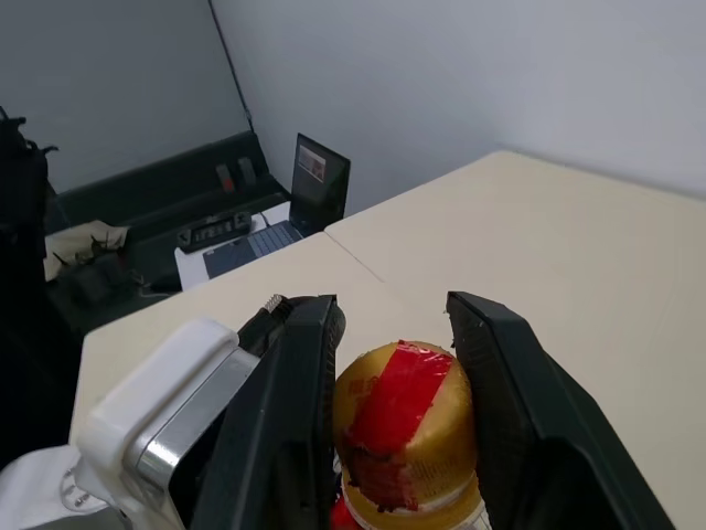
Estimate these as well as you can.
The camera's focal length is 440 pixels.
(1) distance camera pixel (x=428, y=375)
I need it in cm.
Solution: Approximately 8.0cm
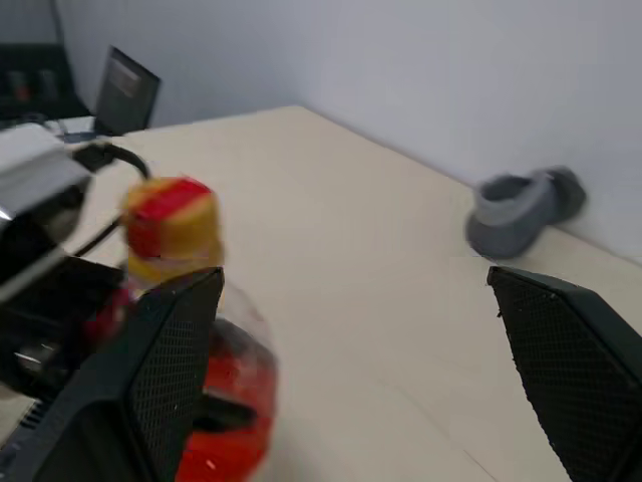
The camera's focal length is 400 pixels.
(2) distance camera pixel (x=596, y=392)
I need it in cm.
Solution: Approximately 6.5cm
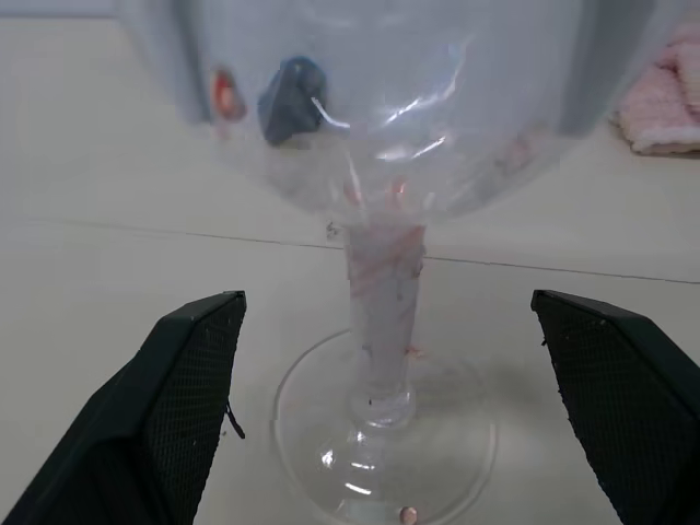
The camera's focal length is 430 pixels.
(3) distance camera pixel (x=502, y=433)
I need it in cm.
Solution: Approximately 13.2cm
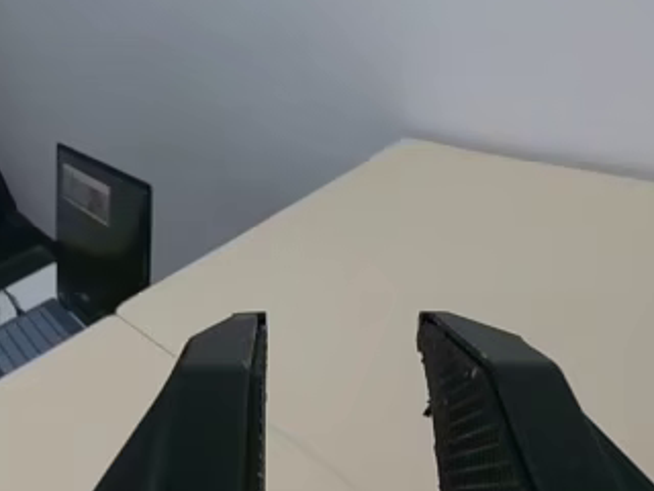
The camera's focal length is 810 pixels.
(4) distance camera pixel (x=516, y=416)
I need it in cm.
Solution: Approximately 7.2cm
